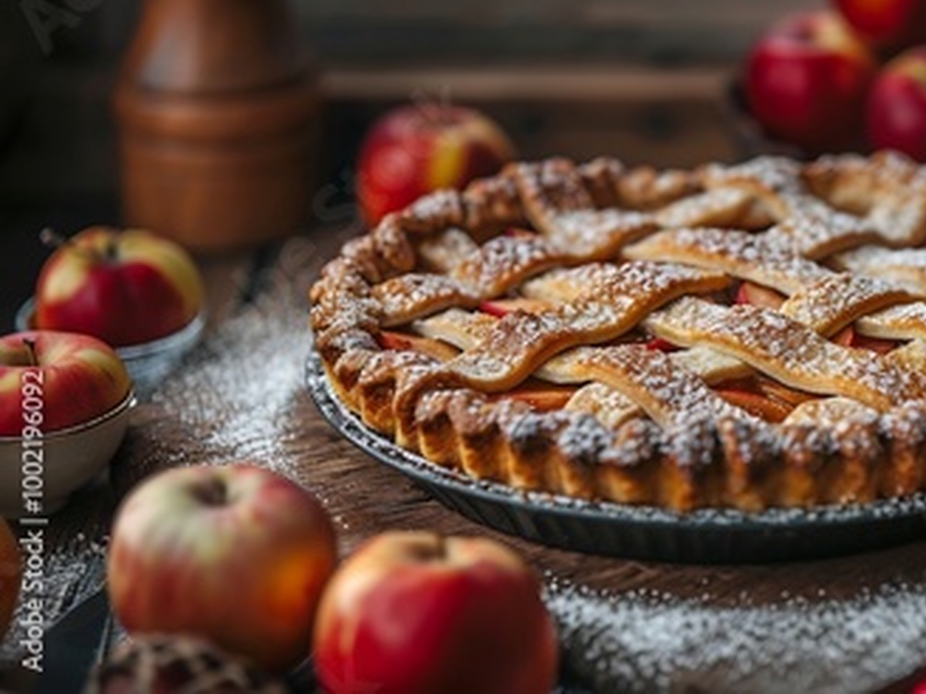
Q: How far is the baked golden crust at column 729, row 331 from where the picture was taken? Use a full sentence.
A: The z-distance from the camera to the baked golden crust at column 729, row 331 is 1074 mm.
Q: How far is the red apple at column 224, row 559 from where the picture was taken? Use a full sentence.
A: The z-distance from the camera to the red apple at column 224, row 559 is 948 mm.
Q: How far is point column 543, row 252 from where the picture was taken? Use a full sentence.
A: The z-distance from the camera to point column 543, row 252 is 1147 mm.
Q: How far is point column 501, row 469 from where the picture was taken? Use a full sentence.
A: The z-distance from the camera to point column 501, row 469 is 1021 mm.
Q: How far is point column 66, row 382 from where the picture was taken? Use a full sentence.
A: The z-distance from the camera to point column 66, row 382 is 1078 mm.
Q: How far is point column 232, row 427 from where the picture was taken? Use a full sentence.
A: The z-distance from the camera to point column 232, row 427 is 1134 mm.
